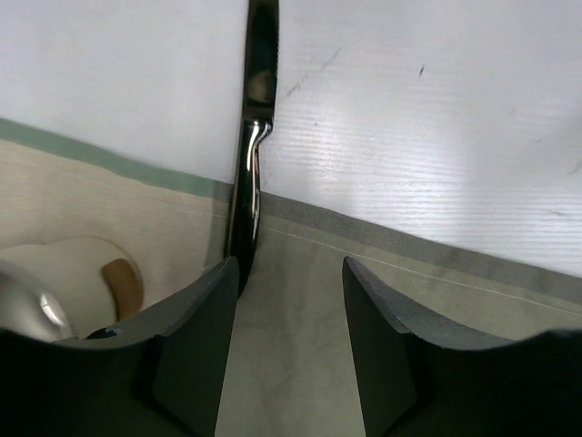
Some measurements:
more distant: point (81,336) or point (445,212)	Point (445,212)
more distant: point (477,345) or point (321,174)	Point (321,174)
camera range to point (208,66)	0.201 m
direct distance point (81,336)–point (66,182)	0.106 m
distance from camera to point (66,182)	0.207 m
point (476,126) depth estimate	0.208 m
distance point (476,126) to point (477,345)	0.184 m
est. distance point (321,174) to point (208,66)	0.089 m
